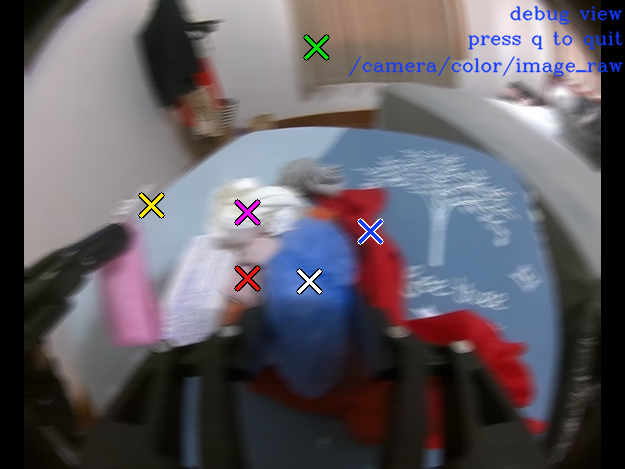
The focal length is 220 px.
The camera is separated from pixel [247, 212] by 5 inches.
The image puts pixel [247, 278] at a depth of 5 inches.
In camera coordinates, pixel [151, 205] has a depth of 12 inches.
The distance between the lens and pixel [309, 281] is 4 inches.
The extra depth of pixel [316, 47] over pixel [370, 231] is 46 inches.
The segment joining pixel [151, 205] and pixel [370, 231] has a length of 15 inches.
